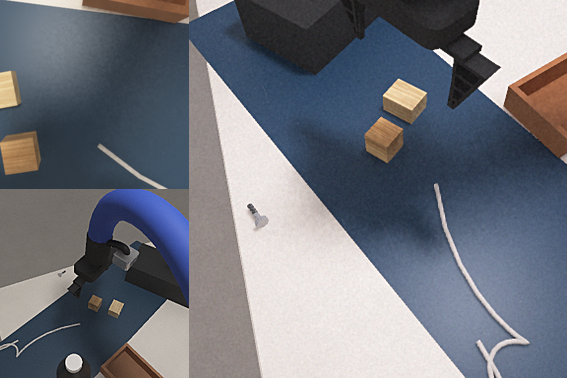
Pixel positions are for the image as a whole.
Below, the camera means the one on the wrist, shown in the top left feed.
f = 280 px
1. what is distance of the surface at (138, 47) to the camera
27.7 cm
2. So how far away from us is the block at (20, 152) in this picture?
24.3 cm
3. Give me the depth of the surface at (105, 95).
27.8 cm
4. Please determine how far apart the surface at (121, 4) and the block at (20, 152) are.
15.8 cm
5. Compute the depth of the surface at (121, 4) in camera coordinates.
24.4 cm
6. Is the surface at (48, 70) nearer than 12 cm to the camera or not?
no
